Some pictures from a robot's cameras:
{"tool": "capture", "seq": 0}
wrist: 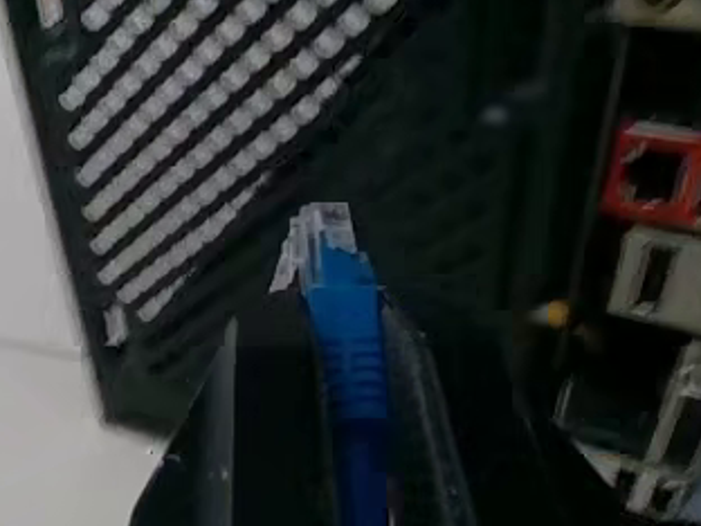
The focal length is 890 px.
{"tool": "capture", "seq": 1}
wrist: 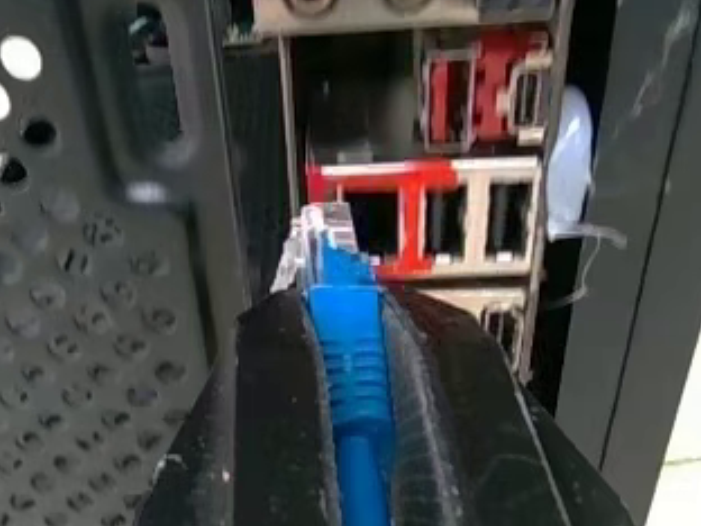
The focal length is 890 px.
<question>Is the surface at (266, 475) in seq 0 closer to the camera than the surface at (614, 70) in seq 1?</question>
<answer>yes</answer>
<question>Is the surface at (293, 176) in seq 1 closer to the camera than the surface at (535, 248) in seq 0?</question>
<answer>yes</answer>
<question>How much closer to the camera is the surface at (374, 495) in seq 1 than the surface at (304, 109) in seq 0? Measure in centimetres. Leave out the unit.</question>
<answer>10.2</answer>
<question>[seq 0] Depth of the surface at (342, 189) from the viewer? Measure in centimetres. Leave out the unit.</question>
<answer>18.8</answer>
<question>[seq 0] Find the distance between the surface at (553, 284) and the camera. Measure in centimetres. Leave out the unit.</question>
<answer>18.8</answer>
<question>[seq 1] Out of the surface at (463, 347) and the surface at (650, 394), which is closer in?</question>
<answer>surface at (463, 347)</answer>
